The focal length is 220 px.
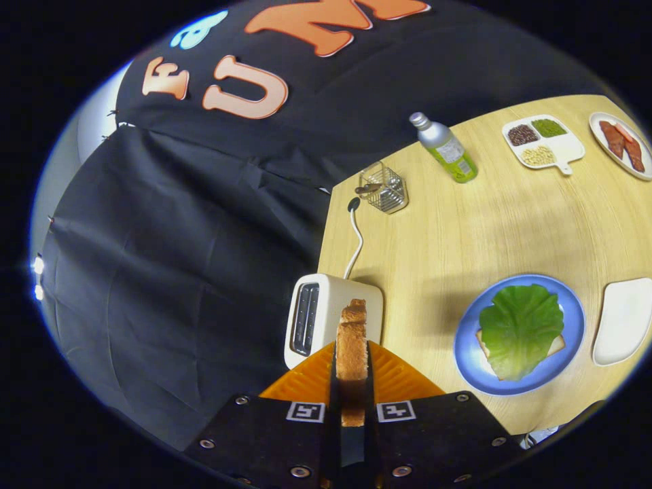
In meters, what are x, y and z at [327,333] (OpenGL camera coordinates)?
(0.000, -0.163, -0.332)

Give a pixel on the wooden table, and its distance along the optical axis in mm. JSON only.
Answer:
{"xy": [490, 224], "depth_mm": 314}

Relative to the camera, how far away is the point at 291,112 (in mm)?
624

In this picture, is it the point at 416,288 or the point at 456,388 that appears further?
the point at 416,288

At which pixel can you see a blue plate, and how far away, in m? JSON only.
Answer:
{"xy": [466, 339], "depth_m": 0.259}

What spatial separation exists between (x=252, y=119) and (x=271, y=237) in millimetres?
583

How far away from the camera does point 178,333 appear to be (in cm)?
62.1

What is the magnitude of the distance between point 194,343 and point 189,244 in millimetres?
431

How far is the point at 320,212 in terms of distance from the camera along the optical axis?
1140 mm

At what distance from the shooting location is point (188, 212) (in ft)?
2.614

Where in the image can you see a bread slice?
(554, 346)

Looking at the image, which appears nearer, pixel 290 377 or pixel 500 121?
pixel 290 377

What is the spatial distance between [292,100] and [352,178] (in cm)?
39.0

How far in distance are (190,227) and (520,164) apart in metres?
1.053

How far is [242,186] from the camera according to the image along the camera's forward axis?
37.59 inches

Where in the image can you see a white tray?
[625,319]

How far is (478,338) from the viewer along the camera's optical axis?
24.9 cm

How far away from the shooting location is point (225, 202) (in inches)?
36.18

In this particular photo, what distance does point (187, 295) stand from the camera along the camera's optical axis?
701 millimetres

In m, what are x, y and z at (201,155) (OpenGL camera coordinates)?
(-0.571, 0.455, -0.814)

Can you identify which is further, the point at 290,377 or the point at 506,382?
the point at 506,382

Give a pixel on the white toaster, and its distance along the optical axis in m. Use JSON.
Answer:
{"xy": [320, 319], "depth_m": 0.341}

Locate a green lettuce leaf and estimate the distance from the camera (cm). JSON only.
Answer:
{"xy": [520, 326], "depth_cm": 19.4}
